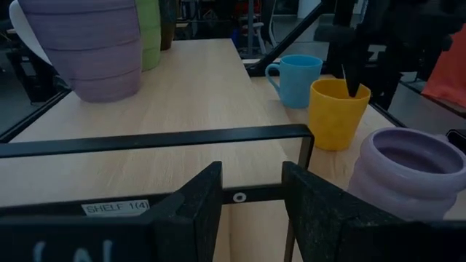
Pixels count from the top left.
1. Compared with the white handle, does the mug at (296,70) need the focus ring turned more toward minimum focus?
No
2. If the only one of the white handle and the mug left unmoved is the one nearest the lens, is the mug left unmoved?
No
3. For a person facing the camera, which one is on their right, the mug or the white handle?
The white handle
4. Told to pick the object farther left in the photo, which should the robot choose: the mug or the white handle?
The white handle
